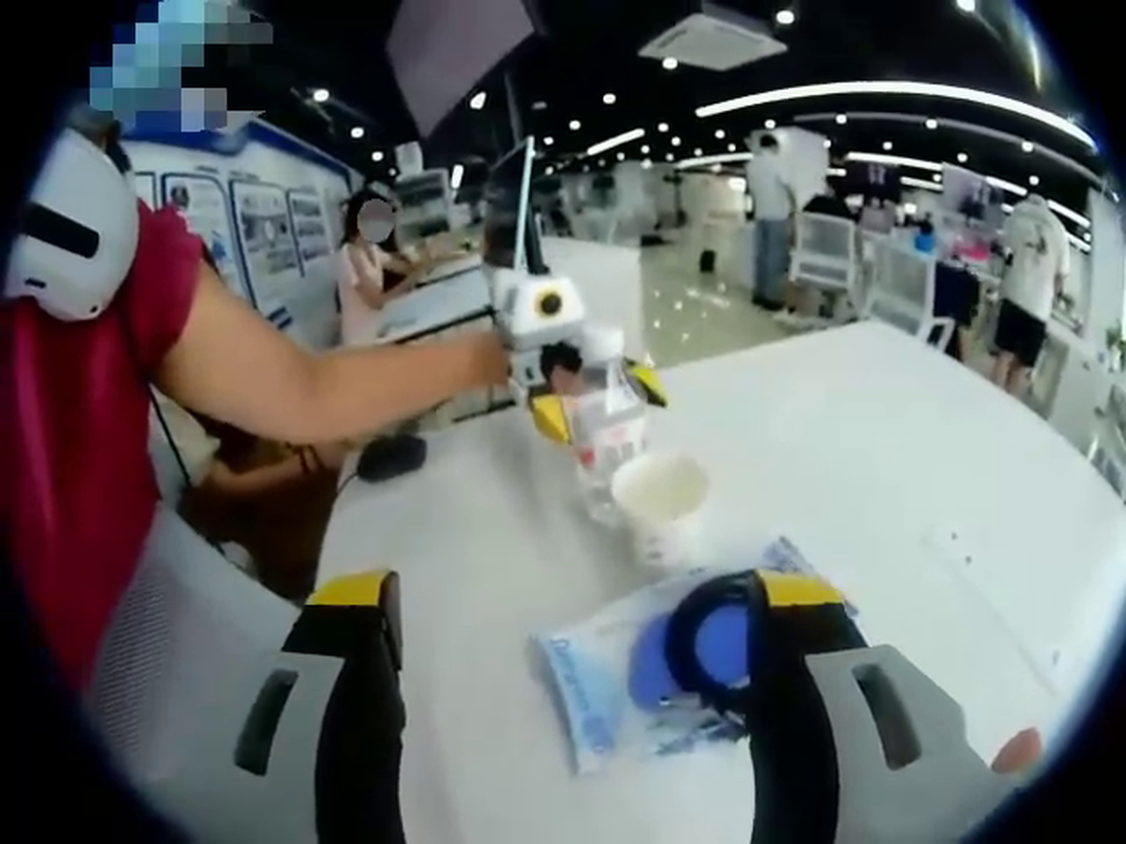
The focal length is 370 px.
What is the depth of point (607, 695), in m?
0.19
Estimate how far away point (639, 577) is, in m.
0.28
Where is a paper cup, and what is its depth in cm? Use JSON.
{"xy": [658, 491], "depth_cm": 25.3}
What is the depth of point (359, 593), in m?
0.09
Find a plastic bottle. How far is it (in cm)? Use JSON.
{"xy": [607, 412], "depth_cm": 27.0}
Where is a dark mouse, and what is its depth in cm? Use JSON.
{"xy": [396, 456], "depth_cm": 43.0}
